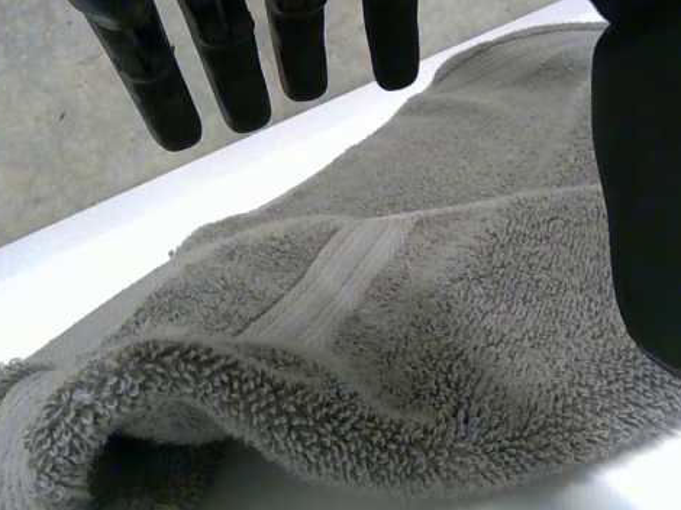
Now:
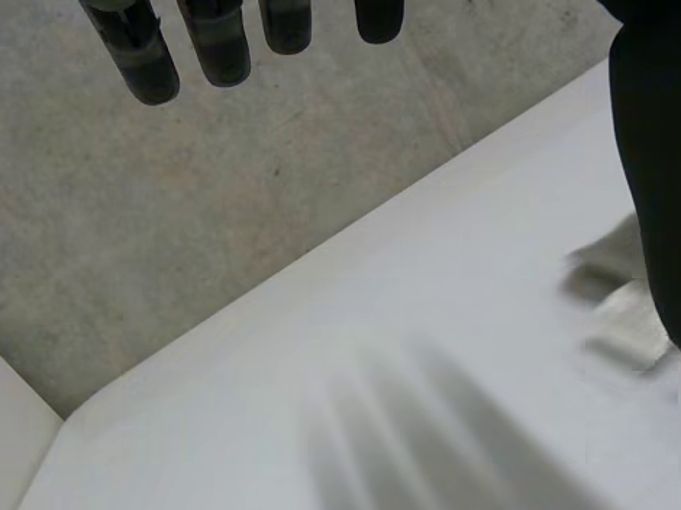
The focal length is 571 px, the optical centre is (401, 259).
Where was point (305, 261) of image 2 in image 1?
[85, 215]
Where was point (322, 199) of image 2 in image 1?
[113, 152]
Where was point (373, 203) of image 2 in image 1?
[171, 164]
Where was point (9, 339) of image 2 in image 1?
out of view
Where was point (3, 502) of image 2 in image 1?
out of view
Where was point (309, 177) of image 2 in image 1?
[100, 127]
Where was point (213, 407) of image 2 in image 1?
out of view
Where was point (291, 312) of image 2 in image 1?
[46, 263]
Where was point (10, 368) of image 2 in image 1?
out of view
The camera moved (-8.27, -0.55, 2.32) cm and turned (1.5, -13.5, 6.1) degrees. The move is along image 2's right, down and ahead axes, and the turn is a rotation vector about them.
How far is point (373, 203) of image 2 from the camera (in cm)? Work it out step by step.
Same point in image 1: (171, 164)
Lens distortion: small
Without the rotation = (171, 164) rotated by (-1.5, 13.5, -6.1) degrees = (309, 201)
Shift in x = 309 - 373 = -64 px
Pixels from centre = 309 - 401 = -92 px
Depth = (focal length * move right - pixels from centre * move ahead) / shift = (571 * (-8.27) - (-92) * 2.32) / (-64) = (-4722.17 - (-213.44)) / (-64) = -4508.73 / (-64) = 70.4 cm
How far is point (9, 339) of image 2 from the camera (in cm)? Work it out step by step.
Same point in image 1: out of view, so can't triangulate
Depth: about 61.5 cm
